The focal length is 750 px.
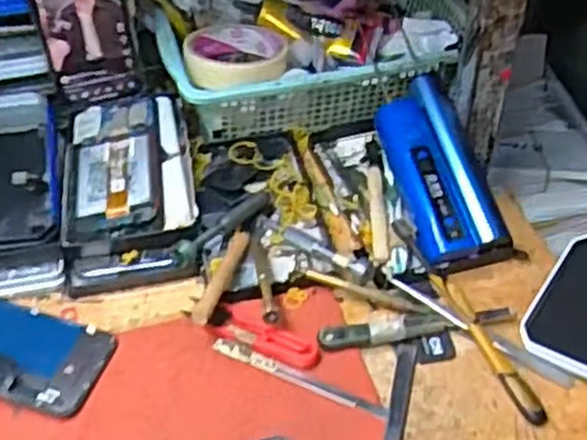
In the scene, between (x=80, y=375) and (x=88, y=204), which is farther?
(x=88, y=204)

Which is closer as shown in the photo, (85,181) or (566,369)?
(566,369)

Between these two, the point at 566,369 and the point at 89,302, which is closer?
the point at 566,369

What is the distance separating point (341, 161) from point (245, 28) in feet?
0.510

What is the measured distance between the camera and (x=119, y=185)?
22.61 inches

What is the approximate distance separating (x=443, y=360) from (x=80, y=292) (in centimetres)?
26.2

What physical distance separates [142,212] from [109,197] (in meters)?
0.034

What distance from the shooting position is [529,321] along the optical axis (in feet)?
1.640

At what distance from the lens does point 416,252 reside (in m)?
0.542

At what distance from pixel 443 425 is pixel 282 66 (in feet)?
1.089

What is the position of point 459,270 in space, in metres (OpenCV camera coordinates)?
(0.117, 0.036, 0.535)

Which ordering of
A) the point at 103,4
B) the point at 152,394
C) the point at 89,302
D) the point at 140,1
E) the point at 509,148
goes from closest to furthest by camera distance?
the point at 152,394
the point at 89,302
the point at 103,4
the point at 140,1
the point at 509,148

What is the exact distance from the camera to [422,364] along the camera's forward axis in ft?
1.616

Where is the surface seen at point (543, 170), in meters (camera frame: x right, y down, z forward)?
(0.239, -0.047, 0.731)

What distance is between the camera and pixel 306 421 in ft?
1.492

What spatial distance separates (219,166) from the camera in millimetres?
629

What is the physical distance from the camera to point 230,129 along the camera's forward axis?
0.635 m

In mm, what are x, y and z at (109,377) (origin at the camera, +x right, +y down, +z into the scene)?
(-120, 103, 484)

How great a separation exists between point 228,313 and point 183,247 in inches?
2.37

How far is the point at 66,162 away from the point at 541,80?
1.770ft

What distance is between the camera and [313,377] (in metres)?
0.480

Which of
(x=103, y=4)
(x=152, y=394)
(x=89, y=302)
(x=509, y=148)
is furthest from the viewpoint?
(x=509, y=148)

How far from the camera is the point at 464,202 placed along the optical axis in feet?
1.801
